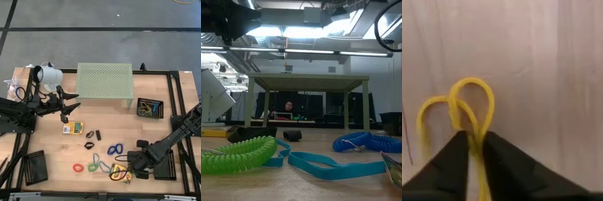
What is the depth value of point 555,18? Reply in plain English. From the lens, point 555,18 is about 10.0 cm away.
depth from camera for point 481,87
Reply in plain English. The depth of point 481,87 is 10.2 cm.
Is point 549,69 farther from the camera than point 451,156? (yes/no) yes
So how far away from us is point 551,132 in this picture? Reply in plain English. The distance between the lens and point 551,132 is 11.2 cm.
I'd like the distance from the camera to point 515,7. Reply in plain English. Relative to the camera, point 515,7 sits at a depth of 9.6 cm.
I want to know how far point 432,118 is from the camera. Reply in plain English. Point 432,118 has a depth from the camera of 10.2 cm.
